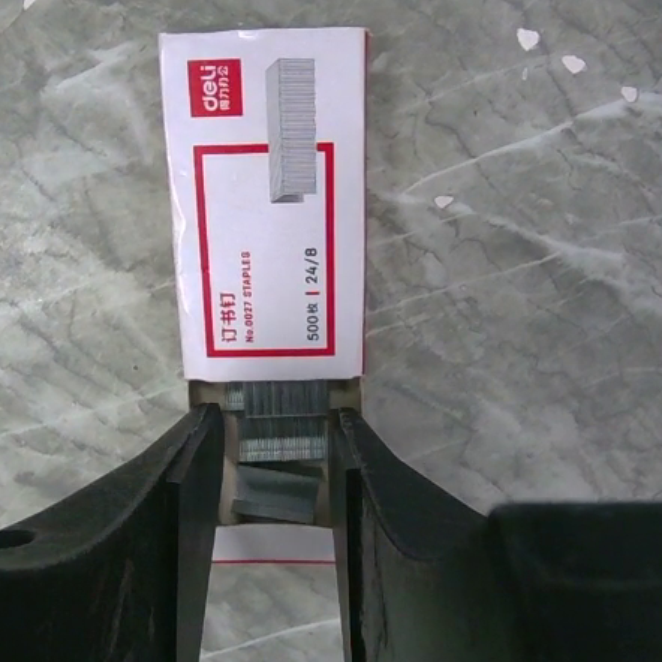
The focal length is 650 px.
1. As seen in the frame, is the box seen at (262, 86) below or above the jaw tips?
Above
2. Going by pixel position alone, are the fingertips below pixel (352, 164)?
Yes
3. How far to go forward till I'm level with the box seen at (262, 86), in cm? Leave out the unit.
3.1
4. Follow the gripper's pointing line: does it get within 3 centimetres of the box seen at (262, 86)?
No
